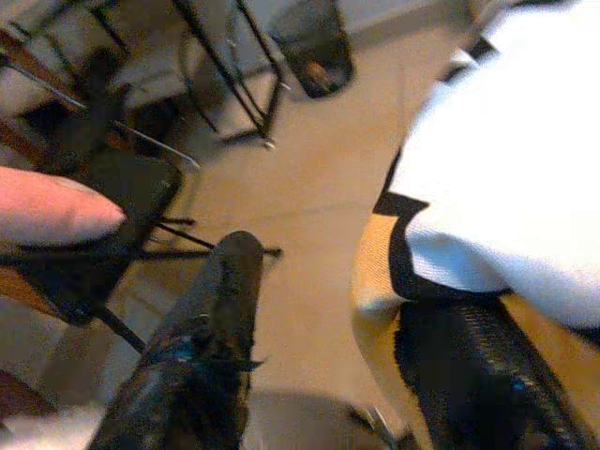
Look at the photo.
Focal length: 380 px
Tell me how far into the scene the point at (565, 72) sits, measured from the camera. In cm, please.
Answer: Approximately 7.4 cm.
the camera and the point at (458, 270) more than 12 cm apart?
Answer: No
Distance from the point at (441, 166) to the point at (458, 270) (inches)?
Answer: That's roughly 0.9 in.
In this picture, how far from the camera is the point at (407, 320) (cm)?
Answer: About 8.2 cm.
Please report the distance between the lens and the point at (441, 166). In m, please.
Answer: I'd estimate 0.076 m.
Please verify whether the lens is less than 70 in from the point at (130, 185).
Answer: Yes
